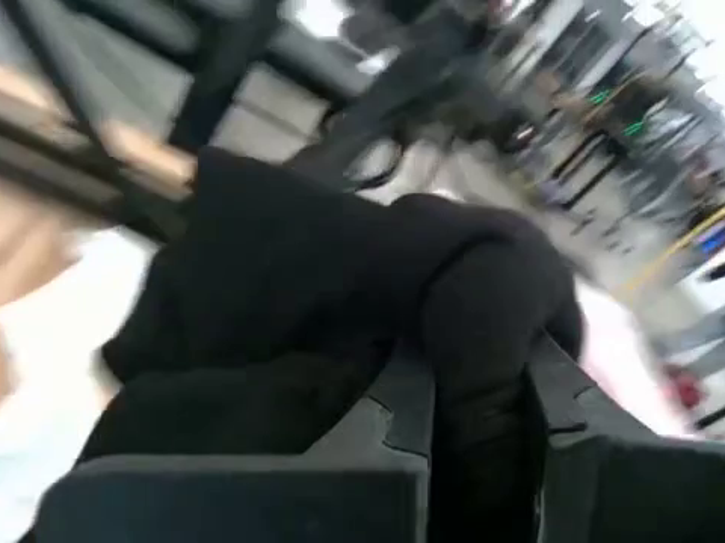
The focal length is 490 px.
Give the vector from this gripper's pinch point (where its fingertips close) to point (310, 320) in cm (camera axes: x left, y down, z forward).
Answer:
(3.1, -0.7, 1.4)

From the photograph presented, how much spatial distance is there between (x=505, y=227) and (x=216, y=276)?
78mm

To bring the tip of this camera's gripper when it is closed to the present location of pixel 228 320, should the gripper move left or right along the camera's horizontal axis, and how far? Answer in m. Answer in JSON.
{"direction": "left", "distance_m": 0.053}

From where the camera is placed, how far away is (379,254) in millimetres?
109

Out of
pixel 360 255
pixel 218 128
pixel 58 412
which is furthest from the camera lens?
pixel 218 128

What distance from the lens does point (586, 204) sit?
4653mm

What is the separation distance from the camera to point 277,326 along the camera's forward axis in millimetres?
125

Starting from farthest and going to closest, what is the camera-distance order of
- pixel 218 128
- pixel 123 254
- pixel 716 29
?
pixel 716 29, pixel 218 128, pixel 123 254

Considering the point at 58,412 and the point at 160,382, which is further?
the point at 58,412

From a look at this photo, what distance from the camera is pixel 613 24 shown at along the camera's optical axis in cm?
421.9

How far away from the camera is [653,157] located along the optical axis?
4.251 m

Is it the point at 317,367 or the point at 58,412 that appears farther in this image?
the point at 58,412

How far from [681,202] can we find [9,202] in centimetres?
494.6

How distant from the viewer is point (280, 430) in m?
0.108

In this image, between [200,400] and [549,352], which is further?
[200,400]

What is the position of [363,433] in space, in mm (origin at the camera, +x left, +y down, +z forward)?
(0, 21, 63)

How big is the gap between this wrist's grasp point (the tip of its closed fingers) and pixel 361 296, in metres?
0.024

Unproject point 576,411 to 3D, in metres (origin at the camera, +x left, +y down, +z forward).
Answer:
(-0.031, 0.020, 0.067)

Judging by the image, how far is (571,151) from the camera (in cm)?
462.9

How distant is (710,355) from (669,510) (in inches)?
149.46

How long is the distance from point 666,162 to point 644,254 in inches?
33.42

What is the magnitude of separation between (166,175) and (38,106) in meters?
0.147

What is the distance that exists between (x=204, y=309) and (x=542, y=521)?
0.326 feet

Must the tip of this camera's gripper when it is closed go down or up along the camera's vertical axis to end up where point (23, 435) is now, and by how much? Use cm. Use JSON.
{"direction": "down", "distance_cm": 9.5}

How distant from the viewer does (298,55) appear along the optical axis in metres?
0.794

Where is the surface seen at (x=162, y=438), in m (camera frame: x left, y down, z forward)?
(0.045, 0.038, 0.113)

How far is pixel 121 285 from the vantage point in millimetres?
480
